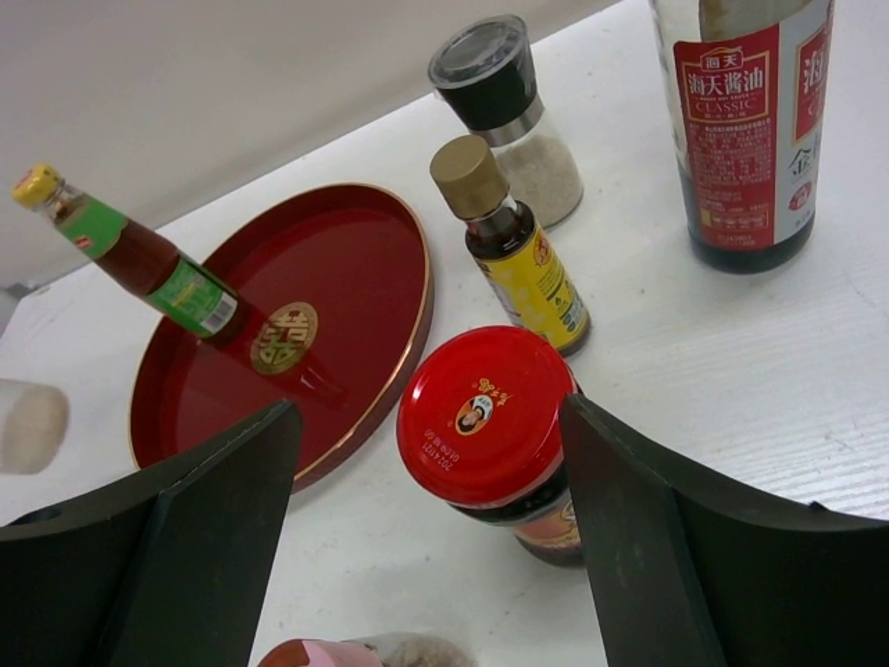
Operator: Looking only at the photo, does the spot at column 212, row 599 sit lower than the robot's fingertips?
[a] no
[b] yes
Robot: [b]
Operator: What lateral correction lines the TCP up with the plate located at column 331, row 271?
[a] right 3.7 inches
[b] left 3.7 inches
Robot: [b]
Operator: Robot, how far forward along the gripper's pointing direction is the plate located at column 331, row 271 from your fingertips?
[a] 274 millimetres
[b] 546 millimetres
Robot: [a]
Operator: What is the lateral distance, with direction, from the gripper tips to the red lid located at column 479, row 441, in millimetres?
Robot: Right 16 millimetres.
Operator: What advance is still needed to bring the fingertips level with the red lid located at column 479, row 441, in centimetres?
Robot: 0.9 centimetres.
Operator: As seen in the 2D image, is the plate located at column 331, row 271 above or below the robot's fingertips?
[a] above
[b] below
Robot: [a]
